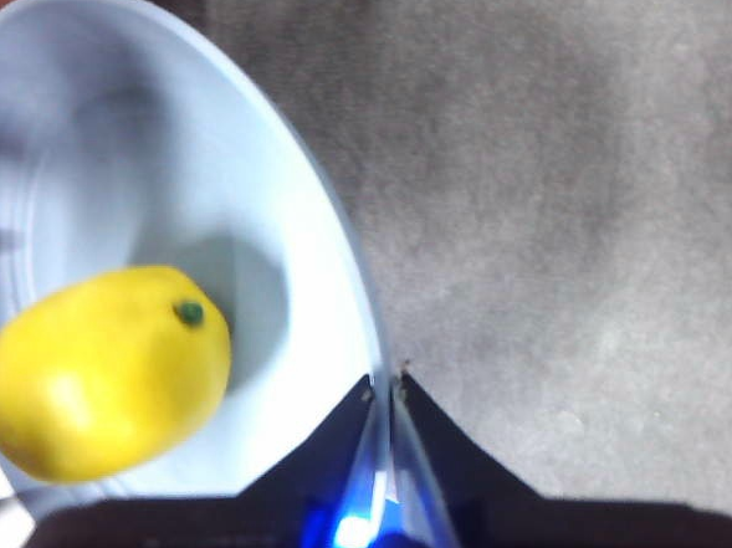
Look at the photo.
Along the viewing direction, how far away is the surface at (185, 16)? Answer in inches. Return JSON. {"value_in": 11.0}
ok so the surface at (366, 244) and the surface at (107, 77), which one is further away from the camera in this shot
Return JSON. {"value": "surface at (366, 244)"}
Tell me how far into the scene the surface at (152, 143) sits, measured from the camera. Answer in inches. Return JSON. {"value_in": 6.7}
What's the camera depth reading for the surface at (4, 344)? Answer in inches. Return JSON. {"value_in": 6.3}
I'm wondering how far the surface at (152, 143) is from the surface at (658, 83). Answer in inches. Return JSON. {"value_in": 6.3}
